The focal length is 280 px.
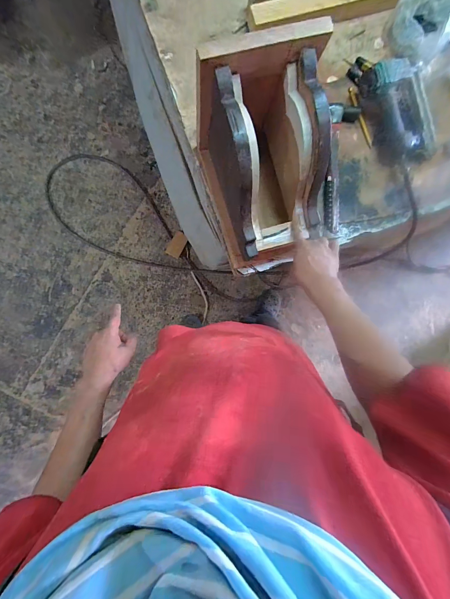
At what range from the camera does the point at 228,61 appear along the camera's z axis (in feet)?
1.35

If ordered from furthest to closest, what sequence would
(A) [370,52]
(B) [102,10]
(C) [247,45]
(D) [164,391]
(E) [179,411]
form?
(B) [102,10] > (A) [370,52] > (C) [247,45] > (D) [164,391] > (E) [179,411]

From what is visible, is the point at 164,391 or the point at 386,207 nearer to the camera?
the point at 164,391

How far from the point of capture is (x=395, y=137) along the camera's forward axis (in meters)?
0.66

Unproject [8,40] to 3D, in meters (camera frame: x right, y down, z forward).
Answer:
(-1.002, -1.202, 1.300)

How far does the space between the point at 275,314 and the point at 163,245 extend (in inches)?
26.06

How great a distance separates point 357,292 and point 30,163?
1761 millimetres

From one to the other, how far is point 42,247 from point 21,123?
585 millimetres

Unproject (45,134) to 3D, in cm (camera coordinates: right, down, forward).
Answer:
(-85.2, -78.5, 133.1)

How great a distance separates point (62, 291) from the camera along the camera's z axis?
1.36 metres

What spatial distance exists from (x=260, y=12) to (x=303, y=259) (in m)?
0.58

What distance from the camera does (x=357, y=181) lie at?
0.70 metres

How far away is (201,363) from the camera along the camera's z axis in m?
0.36

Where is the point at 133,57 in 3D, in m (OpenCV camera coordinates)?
(-0.279, -0.743, 0.860)

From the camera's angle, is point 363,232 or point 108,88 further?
point 108,88

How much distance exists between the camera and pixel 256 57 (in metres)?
0.42

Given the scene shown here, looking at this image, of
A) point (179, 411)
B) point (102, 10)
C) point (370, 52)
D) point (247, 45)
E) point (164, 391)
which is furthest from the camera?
point (102, 10)

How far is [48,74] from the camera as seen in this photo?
134.4 centimetres

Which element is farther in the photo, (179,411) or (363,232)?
(363,232)

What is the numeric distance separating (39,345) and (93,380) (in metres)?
1.07

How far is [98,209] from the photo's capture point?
1.37 metres

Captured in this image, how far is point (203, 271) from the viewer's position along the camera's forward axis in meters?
1.40

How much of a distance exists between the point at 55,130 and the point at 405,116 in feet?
4.77
